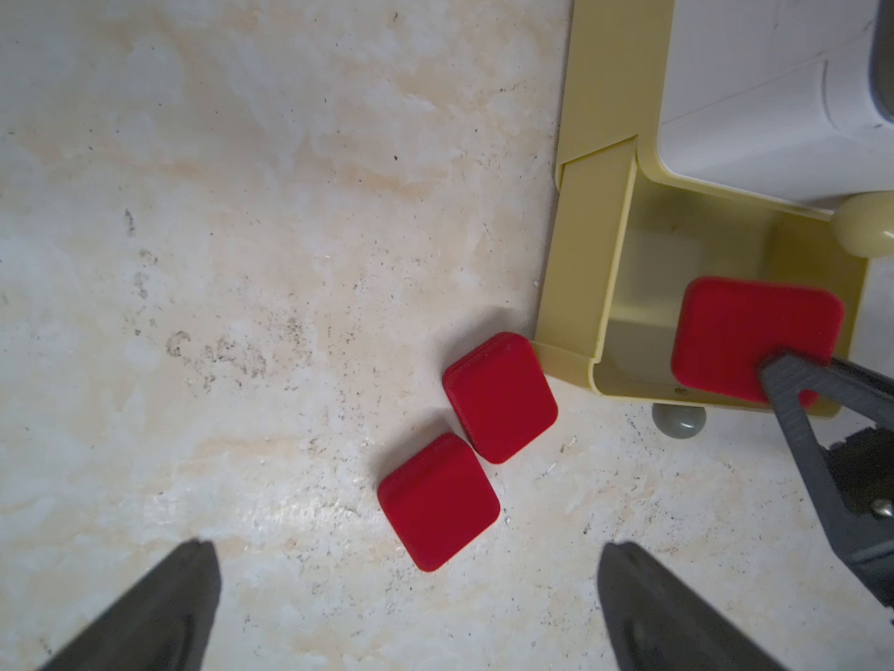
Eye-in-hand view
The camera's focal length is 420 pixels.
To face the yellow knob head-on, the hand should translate 21 centimeters to the right and 4 centimeters up.
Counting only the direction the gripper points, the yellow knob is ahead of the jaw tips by 12 centimeters.
